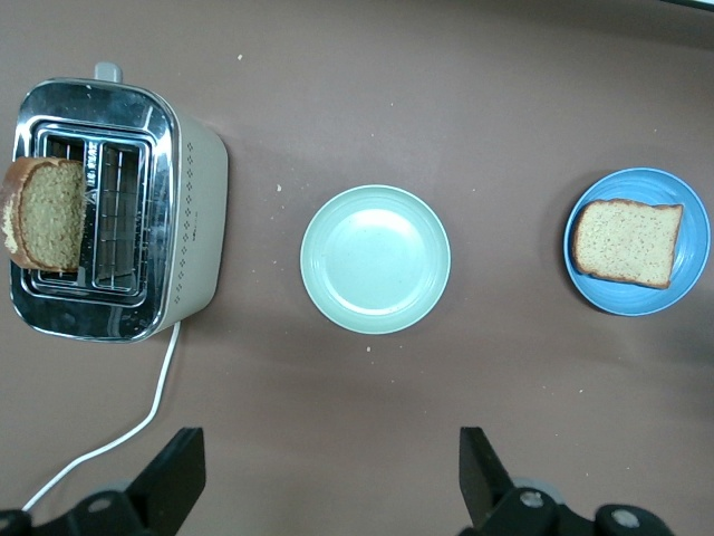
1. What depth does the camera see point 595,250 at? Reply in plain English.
I'd say 57 cm.
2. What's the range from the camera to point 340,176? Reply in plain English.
Close to 58 cm.
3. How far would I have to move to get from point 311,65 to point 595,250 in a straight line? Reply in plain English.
Just about 45 cm.
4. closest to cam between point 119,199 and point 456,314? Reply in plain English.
The closer one is point 119,199.
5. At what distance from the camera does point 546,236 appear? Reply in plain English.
60 cm or so.
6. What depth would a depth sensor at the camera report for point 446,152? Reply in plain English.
The depth is 58 cm.
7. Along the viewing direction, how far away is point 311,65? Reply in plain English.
57 cm.
